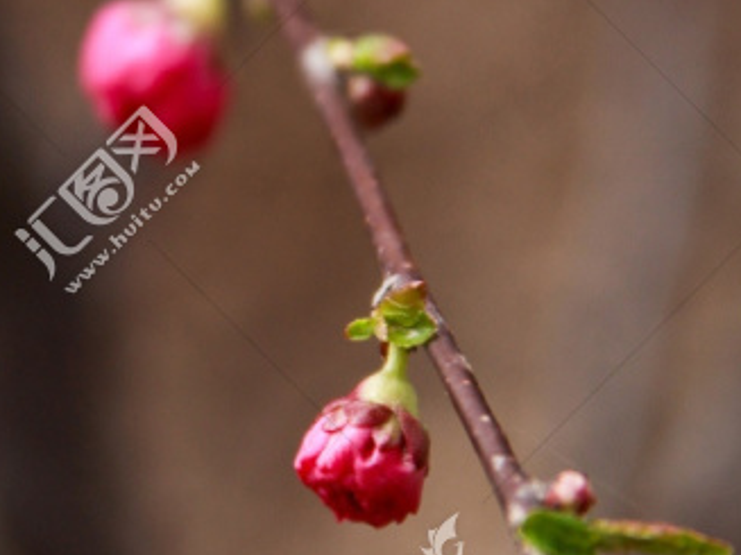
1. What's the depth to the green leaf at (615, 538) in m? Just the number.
0.141
